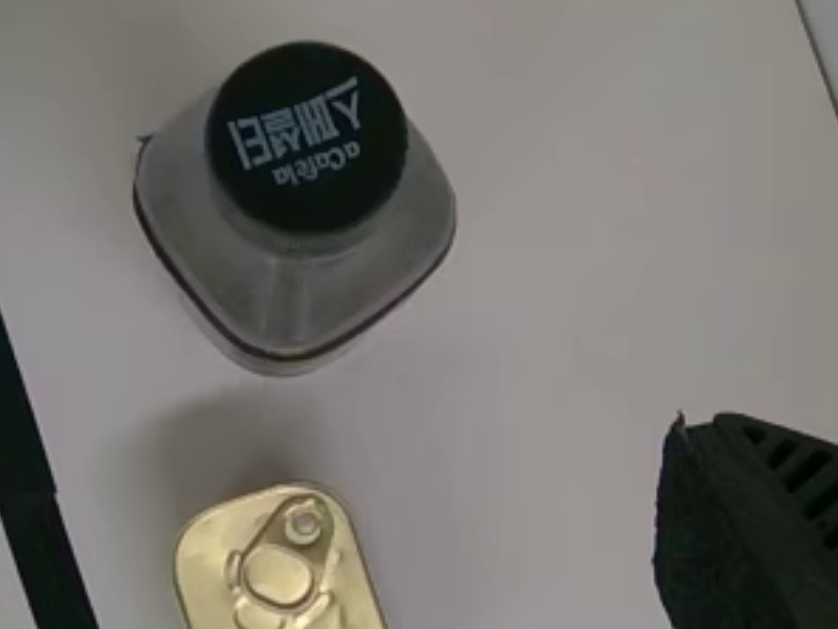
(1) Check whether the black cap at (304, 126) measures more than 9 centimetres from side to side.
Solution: no
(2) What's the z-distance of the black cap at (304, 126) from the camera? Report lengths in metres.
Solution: 0.213 metres
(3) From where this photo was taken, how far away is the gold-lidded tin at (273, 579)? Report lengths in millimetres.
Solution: 323 millimetres
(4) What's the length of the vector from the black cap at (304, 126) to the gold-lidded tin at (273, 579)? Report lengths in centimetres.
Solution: 15.4 centimetres
